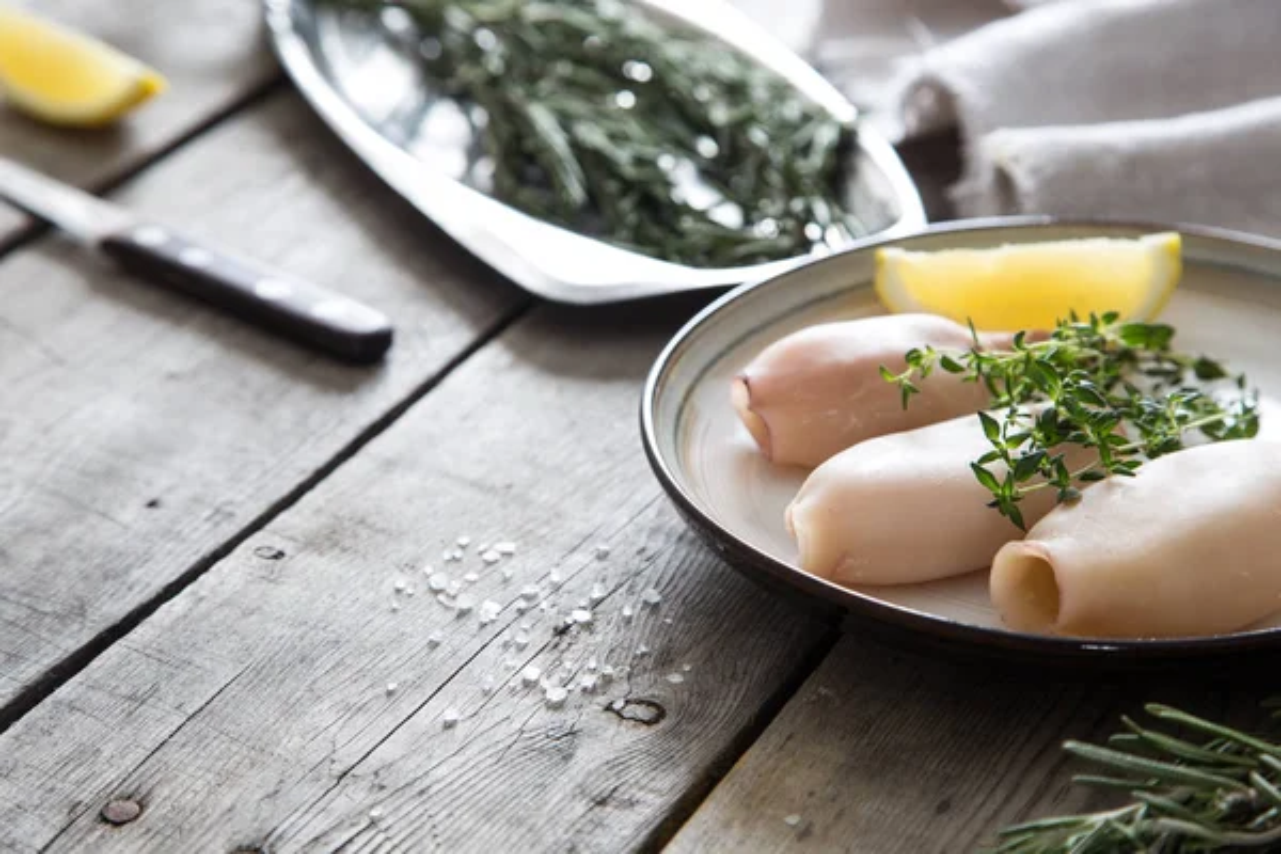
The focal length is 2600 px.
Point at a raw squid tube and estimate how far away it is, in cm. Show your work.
Location: (850, 385)
Edges: (739, 413), (1008, 344)
Apparent size = √((1008 - 739)² + (413 - 344)²) = 278 px
True size ≈ 6.9 cm
Distance = focal length · true size / apparent size = 2600 · 6.9 / 278 = 64.5 cm
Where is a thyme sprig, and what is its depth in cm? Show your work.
Location: (1087, 402)
Edges: (904, 406), (1254, 398)
Apparent size = √((1254 - 904)² + (406 - 398)²) = 350 px
True size ≈ 8.3 cm
Distance = focal length · true size / apparent size = 2600 · 8.3 / 350 = 61.7 cm
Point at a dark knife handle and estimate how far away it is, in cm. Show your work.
Location: (252, 293)
Edges: (107, 238), (389, 344)
Apparent size = √((389 - 107)² + (344 - 238)²) = 301 px
True size ≈ 8.8 cm
Distance = focal length · true size / apparent size = 2600 · 8.8 / 301 = 76.0 cm
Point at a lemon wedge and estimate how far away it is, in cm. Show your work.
Location: (1034, 280)
Edges: (876, 287), (1181, 274)
Apparent size = √((1181 - 876)² + (287 - 274)²) = 305 px
True size ≈ 8.1 cm
Distance = focal length · true size / apparent size = 2600 · 8.1 / 305 = 69.0 cm
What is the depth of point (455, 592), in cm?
64.3
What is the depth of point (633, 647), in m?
0.620
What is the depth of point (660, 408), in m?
0.651
